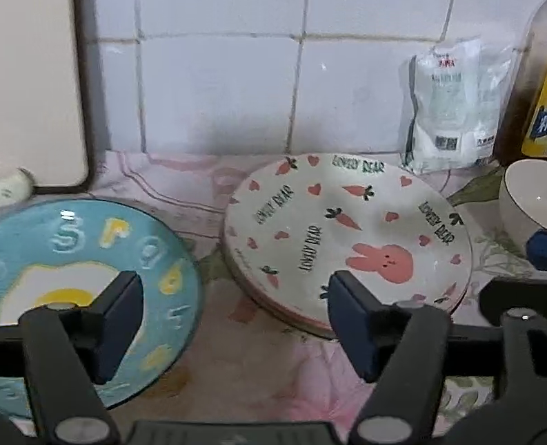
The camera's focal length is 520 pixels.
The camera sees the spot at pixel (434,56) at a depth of 18.3 in.
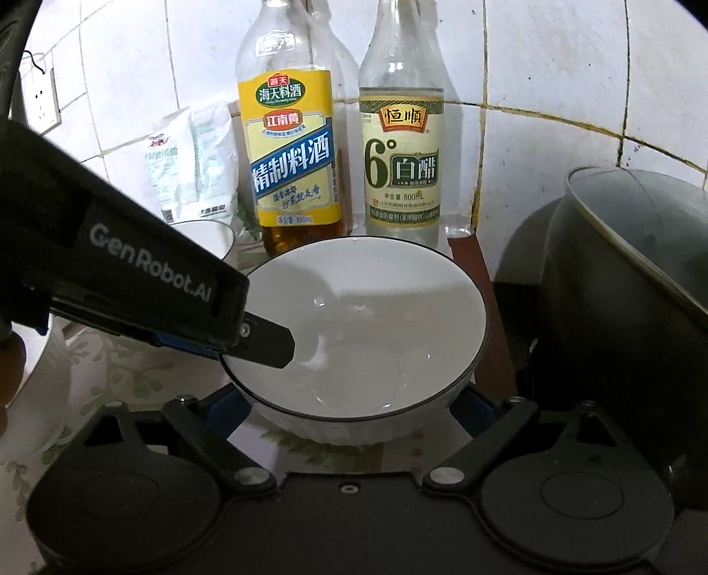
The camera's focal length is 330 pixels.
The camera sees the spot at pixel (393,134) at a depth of 8.3 in.
